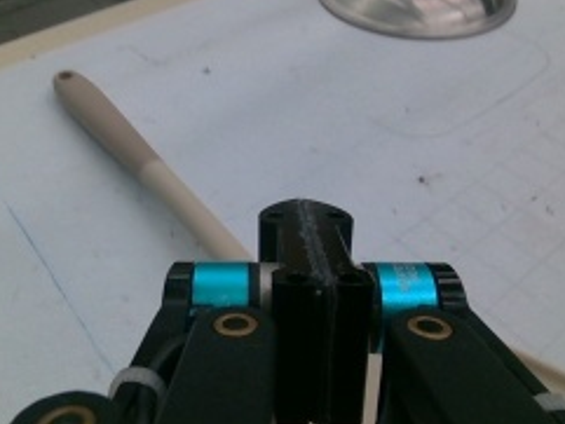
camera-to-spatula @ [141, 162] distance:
0.245 m.
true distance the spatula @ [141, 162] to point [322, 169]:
0.091 m.
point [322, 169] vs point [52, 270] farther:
Point [322, 169].
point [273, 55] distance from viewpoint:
0.340 m.
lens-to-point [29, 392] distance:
0.179 m.
